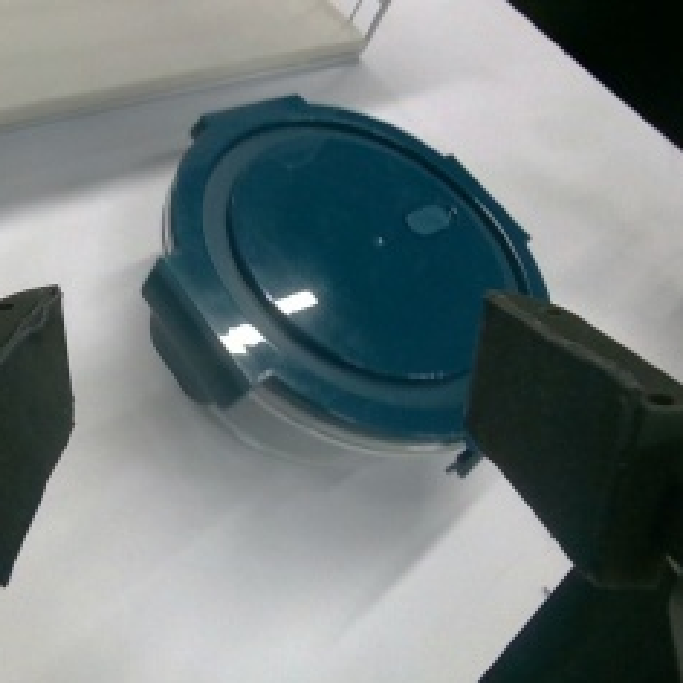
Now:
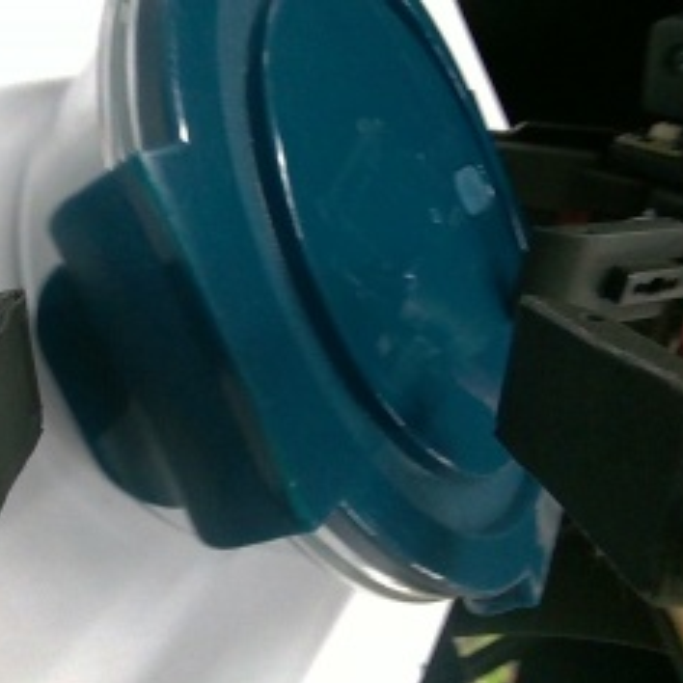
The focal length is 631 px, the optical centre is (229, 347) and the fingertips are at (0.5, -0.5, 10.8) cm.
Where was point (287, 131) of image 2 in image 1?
[251, 231]
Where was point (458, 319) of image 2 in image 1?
[396, 298]
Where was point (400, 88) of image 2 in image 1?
[353, 185]
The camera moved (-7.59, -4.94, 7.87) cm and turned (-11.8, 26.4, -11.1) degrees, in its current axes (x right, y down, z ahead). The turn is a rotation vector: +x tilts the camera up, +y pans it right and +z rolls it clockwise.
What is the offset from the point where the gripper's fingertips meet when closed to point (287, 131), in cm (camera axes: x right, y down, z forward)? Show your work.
Match in image 1: (251, 231)
Lens distortion: small
Without the rotation = (251, 231) rotated by (11.8, -26.4, 11.1) degrees = (-24, 46)
Parallax in x = -24 - 287 = -311 px
Pixels from centre = -24 - 229 = -253 px
Depth = (focal length * move right - pixels from centre * move ahead) / parallax = (631 * (-7.59) - (-253) * 7.87) / (-311) = (-4789.29 - (-1991.11)) / (-311) = -2798.18 / (-311) = 9.0 cm
Right of the camera = (x - centre x) * depth / focal length = (287 - 229) * 9.0 / 631 = 0.8 cm
Down from the camera = (y - centre y) * depth / focal length = (131 - 347) * 9.0 / 631 = -3.1 cm
Offset = (right, down, depth) - fingertips = (0.8, -3.1, 9.0) - (0.5, -0.5, 10.8) = (0.3, -2.6, -1.8) cm
Would closing now pinch that exact spot? no
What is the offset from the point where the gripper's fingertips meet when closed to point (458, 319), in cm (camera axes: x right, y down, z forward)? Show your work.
Match in image 1: (396, 298)
Lens distortion: small
Without the rotation = (396, 298) rotated by (11.8, -26.4, 11.1) degrees = (121, 169)
Parallax in x = 121 - 458 = -337 px
Pixels from centre = 121 - 229 = -108 px
Depth = (focal length * move right - pixels from centre * move ahead) / parallax = (631 * (-7.59) - (-108) * 7.87) / (-337) = (-4789.29 - (-849.96)) / (-337) = -3939.33 / (-337) = 11.7 cm
Right of the camera = (x - centre x) * depth / focal length = (458 - 229) * 11.7 / 631 = 4.2 cm
Down from the camera = (y - centre y) * depth / focal length = (319 - 347) * 11.7 / 631 = -0.5 cm
Offset = (right, down, depth) - fingertips = (4.2, -0.5, 11.7) - (0.5, -0.5, 10.8) = (3.7, 0.0, 0.9) cm
Would closing now pinch that exact spot? maybe
